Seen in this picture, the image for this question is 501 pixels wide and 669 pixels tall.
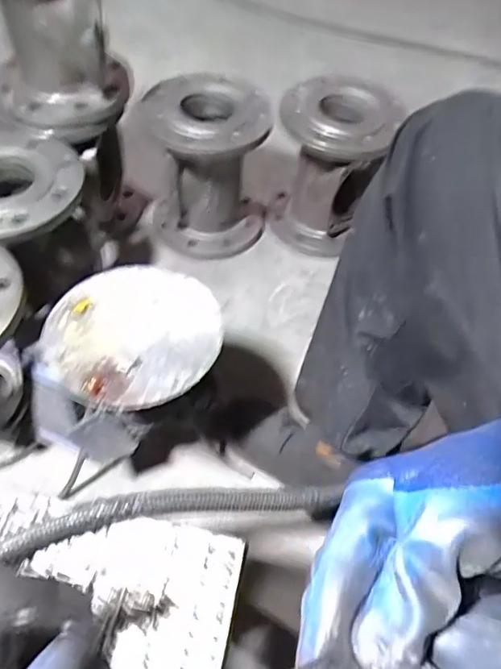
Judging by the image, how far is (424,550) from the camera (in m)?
0.195

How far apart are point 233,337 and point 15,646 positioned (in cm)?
56.3

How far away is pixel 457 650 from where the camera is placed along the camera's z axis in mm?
203

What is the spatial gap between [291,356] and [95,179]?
39.3 cm

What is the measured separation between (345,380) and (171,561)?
222 millimetres

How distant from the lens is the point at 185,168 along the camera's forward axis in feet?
2.661

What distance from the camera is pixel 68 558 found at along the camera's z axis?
43.0 cm

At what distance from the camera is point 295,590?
23.87 inches

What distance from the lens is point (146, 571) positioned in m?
0.424

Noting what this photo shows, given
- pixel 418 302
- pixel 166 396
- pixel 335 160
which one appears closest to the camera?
pixel 418 302

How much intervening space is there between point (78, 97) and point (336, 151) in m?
0.373

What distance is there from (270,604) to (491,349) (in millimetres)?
398

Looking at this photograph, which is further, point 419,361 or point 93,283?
point 93,283

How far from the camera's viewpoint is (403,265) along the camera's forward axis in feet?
1.359

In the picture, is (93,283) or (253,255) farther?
(253,255)

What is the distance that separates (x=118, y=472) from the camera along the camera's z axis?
666 mm

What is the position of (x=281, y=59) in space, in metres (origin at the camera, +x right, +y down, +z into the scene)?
(0.077, -0.686, 1.320)

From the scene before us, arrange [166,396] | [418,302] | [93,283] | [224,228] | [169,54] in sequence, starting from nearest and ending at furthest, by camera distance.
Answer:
[418,302] < [166,396] < [93,283] < [224,228] < [169,54]

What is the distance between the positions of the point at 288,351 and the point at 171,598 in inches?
18.20

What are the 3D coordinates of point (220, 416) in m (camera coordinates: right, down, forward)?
(-0.037, 0.101, 0.656)

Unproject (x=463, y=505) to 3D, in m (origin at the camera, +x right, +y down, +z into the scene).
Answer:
(0.078, 0.063, 0.195)

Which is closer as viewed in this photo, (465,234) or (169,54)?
(465,234)

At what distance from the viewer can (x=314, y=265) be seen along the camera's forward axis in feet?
3.000
